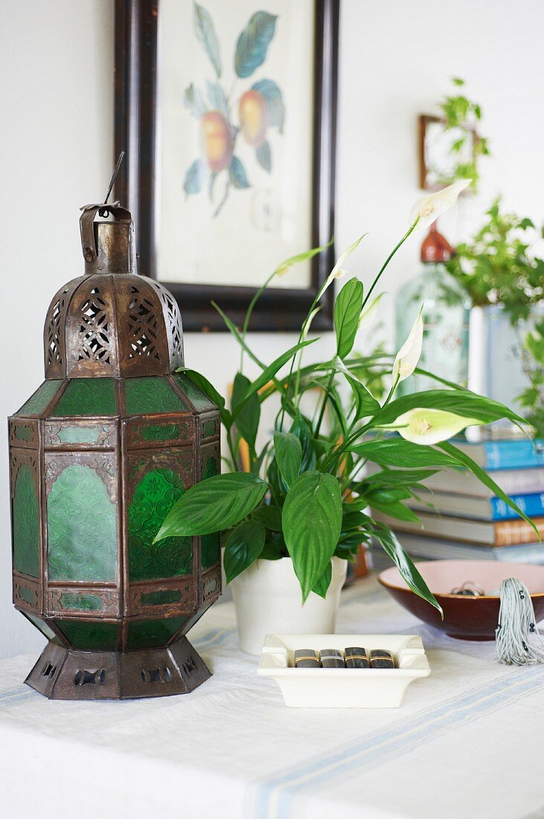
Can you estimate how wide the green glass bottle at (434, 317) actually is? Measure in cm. 9.7 cm.
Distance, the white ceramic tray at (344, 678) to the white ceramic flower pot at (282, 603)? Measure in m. 0.178 m.
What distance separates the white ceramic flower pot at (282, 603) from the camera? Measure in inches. 56.4 in.
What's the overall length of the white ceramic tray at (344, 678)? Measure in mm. 148 mm.
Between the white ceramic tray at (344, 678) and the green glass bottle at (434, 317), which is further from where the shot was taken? The green glass bottle.
